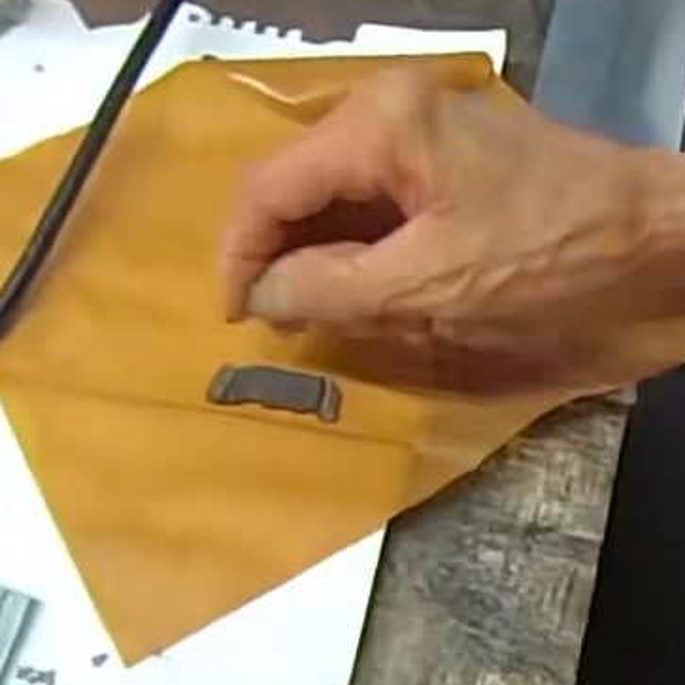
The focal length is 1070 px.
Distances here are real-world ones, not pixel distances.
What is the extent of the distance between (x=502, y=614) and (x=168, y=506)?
0.318 feet

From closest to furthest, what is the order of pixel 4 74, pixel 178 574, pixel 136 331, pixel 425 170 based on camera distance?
pixel 425 170 < pixel 178 574 < pixel 136 331 < pixel 4 74

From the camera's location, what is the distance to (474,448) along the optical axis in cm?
29.5

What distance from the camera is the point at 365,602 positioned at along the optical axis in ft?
0.923

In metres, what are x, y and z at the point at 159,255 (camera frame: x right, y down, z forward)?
(-0.059, -0.028, 0.351)

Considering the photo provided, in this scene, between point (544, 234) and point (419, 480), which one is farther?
point (419, 480)

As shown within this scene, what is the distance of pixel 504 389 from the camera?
1.035 ft

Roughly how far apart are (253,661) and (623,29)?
263 millimetres

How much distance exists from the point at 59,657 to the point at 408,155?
15.6 cm

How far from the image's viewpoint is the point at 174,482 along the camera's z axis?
30.0cm

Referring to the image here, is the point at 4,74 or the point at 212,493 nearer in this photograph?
the point at 212,493

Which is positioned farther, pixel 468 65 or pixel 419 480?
pixel 468 65

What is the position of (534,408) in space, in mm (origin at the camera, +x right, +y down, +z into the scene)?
(54, 19, 298)

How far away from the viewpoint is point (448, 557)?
0.969ft

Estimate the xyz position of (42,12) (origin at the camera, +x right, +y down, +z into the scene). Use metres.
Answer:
(-0.111, -0.122, 0.411)

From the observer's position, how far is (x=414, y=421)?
0.310 meters

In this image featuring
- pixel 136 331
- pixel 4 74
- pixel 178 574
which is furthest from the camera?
pixel 4 74

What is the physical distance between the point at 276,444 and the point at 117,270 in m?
0.085

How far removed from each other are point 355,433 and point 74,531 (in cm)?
8.3

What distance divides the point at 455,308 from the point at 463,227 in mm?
20

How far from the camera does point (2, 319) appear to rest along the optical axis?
1.089 ft

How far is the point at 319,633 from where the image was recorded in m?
0.277

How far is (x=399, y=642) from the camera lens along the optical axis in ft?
0.926
